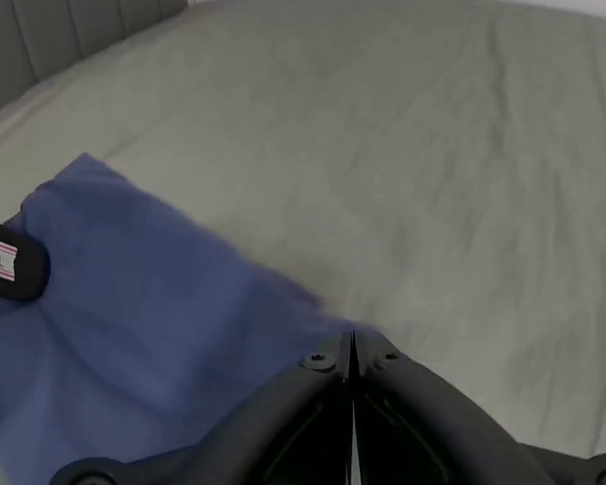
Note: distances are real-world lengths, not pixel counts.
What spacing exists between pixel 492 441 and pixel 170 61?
0.685 metres

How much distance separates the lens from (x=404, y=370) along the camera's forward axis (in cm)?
8.5

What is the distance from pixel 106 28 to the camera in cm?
79.9

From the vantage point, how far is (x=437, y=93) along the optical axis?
0.378 metres

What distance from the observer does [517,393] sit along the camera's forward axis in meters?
0.164

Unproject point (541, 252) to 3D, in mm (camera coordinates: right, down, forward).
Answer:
(159, 13, 217)

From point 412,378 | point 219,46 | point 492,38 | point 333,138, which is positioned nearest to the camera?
point 412,378

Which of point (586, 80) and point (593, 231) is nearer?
point (593, 231)

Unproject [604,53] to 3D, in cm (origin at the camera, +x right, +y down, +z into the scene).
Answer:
(51.9, -30.9, 43.6)

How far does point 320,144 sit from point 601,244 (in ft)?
0.833

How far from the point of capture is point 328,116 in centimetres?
36.9

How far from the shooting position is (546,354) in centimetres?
17.3

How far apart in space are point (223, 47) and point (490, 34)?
0.482 m

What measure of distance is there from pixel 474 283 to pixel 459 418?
6.56 inches

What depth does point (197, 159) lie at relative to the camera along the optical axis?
347mm

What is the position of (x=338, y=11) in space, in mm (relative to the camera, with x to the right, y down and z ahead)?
(66, -496, 693)

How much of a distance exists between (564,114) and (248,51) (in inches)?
19.09

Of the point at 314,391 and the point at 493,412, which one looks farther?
the point at 493,412

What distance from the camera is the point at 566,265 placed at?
207mm

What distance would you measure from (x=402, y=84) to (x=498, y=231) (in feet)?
0.809

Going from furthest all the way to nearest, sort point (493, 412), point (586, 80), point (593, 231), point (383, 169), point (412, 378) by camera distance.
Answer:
point (586, 80) → point (383, 169) → point (593, 231) → point (493, 412) → point (412, 378)

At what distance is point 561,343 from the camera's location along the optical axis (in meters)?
0.174
